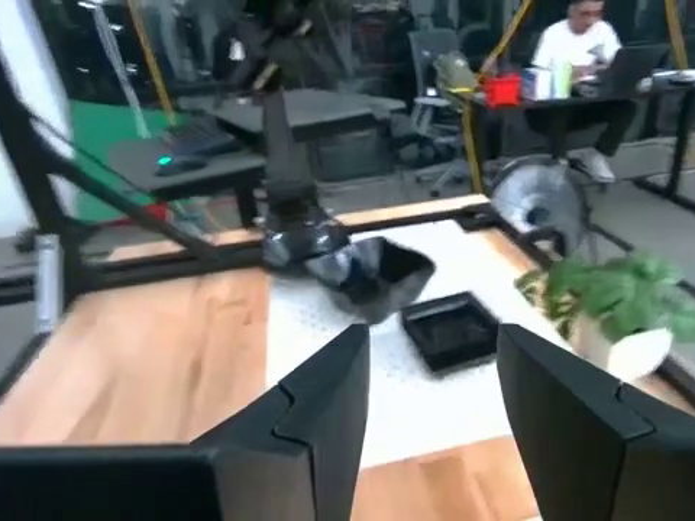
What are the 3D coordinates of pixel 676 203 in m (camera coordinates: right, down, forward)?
(2.175, -0.379, 2.875)

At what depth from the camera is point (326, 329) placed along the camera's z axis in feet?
1.288

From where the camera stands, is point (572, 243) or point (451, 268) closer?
point (451, 268)

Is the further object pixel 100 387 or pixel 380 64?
pixel 380 64

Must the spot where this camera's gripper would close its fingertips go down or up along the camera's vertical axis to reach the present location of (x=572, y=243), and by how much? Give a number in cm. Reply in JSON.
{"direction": "up", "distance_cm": 9.9}

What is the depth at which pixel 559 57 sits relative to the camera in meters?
2.321

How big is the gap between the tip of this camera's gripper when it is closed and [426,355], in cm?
20.6

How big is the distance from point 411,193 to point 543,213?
139.7 cm

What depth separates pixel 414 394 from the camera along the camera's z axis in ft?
1.019

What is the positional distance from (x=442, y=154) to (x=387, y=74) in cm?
73.5

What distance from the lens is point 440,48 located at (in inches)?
136.26

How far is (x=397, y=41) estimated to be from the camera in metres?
3.455

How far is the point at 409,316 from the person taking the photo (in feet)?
1.144

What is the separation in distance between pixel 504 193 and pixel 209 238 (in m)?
1.587

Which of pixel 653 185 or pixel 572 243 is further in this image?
pixel 653 185

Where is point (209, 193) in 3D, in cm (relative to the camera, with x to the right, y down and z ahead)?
(-33.9, -16.7, 120.4)

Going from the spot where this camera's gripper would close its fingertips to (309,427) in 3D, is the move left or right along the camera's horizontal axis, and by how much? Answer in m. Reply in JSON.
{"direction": "left", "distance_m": 0.027}

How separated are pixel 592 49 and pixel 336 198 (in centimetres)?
197.1

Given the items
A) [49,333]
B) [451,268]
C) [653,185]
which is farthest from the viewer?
[653,185]

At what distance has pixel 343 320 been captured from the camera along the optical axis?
40.1cm

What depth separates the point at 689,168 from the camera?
3.365 metres

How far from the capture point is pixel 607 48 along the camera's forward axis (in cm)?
274.2

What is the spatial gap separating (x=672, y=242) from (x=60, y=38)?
4244 mm

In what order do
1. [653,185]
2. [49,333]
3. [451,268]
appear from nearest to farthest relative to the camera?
1. [451,268]
2. [49,333]
3. [653,185]

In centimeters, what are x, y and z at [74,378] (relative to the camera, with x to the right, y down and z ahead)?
(-33.1, 14.4, 60.5)

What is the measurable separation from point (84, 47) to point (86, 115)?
0.471 meters

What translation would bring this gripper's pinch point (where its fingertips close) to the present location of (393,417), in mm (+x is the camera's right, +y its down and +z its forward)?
(8, 81, 188)
